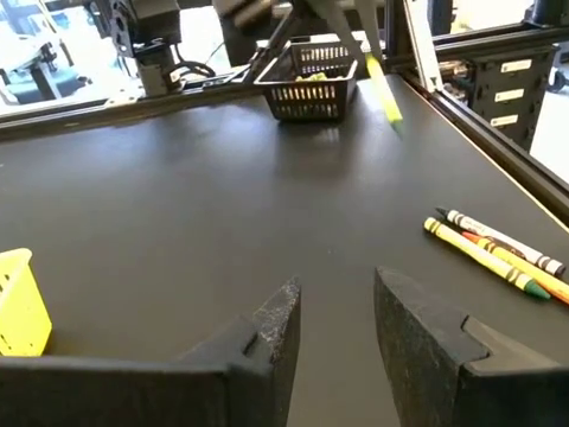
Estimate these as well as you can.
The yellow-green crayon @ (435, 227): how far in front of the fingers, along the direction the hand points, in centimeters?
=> 15.4
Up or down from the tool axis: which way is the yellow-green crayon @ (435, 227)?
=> down
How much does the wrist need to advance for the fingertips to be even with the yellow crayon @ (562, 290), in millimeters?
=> 88
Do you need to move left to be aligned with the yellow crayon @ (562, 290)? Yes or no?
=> No.
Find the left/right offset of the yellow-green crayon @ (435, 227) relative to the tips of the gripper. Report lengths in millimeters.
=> 89 to the right
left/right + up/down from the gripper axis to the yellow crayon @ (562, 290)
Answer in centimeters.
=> 13.9 to the right / 5.4 down
